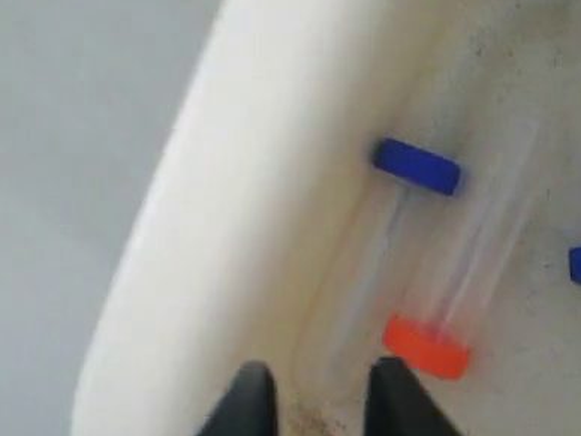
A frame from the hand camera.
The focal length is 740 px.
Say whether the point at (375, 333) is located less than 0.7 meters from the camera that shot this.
yes
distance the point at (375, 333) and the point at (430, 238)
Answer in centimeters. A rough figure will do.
5 centimeters
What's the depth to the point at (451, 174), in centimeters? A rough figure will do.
29 centimeters
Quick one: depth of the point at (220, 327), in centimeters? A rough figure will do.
26 centimeters
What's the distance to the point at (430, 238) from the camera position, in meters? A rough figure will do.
0.31 meters
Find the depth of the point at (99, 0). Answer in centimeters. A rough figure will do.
39 centimeters
